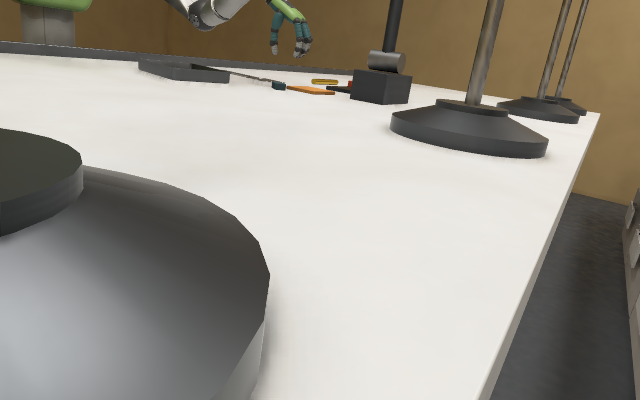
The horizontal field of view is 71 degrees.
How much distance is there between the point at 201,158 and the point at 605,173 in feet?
16.112

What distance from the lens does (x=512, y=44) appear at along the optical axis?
15.056ft

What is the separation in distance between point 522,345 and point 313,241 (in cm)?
183.2

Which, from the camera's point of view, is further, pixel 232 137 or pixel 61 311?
pixel 232 137

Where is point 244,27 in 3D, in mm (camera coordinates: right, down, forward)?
(-1071, -2447, 6354)

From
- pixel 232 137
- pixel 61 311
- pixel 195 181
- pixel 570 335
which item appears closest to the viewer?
pixel 61 311

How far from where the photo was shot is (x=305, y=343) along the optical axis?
7.02 inches

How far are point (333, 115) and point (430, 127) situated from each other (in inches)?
9.12

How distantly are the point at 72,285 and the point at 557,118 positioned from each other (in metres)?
1.528

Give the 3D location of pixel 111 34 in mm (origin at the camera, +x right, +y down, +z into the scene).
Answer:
(-2984, -2368, 6409)

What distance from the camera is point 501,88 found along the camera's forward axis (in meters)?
4.726

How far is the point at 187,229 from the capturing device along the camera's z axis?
0.179 metres

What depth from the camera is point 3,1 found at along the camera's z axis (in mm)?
5212

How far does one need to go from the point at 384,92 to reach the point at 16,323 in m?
1.129

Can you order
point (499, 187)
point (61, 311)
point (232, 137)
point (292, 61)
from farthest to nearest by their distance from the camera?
point (292, 61) > point (232, 137) > point (499, 187) > point (61, 311)

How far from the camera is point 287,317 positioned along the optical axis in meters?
0.194

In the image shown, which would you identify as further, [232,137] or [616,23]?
[616,23]

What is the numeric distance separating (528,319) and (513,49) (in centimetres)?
347.5

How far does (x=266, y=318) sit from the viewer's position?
19.1 centimetres

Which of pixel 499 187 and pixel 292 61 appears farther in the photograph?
pixel 292 61

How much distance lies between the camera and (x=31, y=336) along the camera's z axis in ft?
0.343

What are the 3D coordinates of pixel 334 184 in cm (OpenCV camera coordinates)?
(1.3, -1.4, 40.1)

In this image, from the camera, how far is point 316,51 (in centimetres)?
581.5
